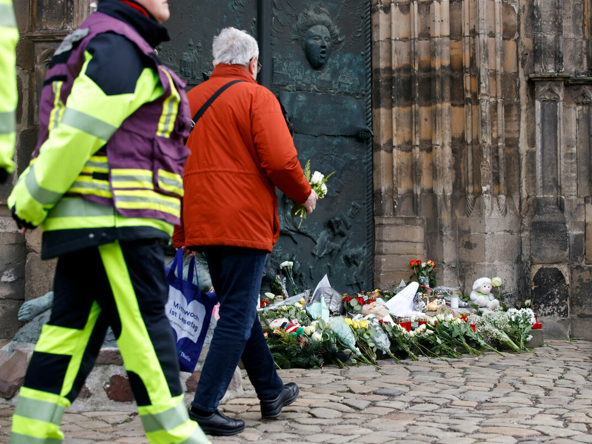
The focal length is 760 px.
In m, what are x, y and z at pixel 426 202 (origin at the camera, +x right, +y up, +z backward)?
(1.47, 0.22, -8.51)

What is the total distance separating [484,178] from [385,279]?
5.04 feet

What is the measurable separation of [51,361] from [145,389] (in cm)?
31

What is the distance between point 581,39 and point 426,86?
1787 mm

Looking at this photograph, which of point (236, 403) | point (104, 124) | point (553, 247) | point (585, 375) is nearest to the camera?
point (104, 124)

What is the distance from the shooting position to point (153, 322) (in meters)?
2.45

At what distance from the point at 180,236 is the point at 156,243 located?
3.96 feet

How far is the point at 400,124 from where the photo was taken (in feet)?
28.1

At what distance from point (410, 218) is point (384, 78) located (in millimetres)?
1613

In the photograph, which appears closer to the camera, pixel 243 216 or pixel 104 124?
pixel 104 124

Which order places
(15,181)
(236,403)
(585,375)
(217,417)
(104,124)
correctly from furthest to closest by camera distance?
(15,181) > (585,375) > (236,403) > (217,417) > (104,124)

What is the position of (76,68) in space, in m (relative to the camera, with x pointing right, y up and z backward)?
(-0.72, 0.51, -2.50)

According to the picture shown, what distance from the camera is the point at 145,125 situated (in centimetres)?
251

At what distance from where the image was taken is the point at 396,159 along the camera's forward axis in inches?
336

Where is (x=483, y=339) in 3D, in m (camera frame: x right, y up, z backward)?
(1.65, -1.03, -6.67)

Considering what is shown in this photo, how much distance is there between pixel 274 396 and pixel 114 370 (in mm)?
995

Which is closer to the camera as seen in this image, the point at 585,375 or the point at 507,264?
the point at 585,375

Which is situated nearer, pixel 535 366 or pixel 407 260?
pixel 535 366

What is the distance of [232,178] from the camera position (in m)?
3.49

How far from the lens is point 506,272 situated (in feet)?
27.4

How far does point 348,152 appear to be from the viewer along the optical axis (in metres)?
8.37

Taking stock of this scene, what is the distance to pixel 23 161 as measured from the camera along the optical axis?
6394 mm

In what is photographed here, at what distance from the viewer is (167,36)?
2645 mm
